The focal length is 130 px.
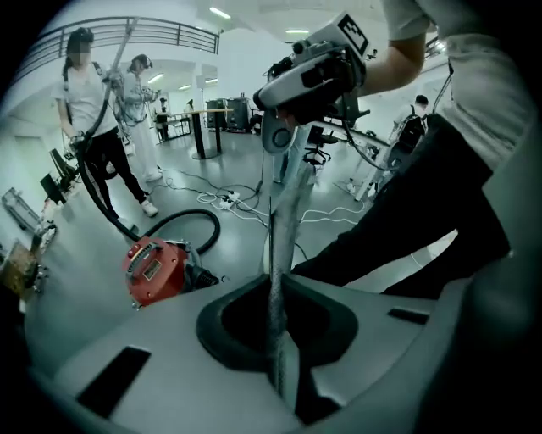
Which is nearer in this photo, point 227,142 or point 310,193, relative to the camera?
point 310,193

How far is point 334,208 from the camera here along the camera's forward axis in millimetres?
1303

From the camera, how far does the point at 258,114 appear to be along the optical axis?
3.335m

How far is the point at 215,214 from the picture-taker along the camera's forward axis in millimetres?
1051

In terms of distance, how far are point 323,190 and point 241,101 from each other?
3.603 m

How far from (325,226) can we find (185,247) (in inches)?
41.06

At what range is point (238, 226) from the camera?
99.2 centimetres

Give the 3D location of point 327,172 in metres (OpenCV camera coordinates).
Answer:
(0.939, -0.704, 2.006)

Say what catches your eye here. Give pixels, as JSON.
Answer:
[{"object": "mesh-like texture", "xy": [284, 221]}]

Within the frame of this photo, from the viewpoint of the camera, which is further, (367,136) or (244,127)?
(244,127)

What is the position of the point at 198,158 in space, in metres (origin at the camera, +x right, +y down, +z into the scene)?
(-1.242, -0.939, 1.904)

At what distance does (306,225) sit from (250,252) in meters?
0.520

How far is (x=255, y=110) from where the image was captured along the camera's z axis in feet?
10.823

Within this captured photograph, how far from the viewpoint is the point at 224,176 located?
153.0 centimetres

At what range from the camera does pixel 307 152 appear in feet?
8.388

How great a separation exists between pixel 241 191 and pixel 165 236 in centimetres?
82.5

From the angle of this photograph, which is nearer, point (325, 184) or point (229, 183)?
point (229, 183)

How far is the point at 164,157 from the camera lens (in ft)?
6.449
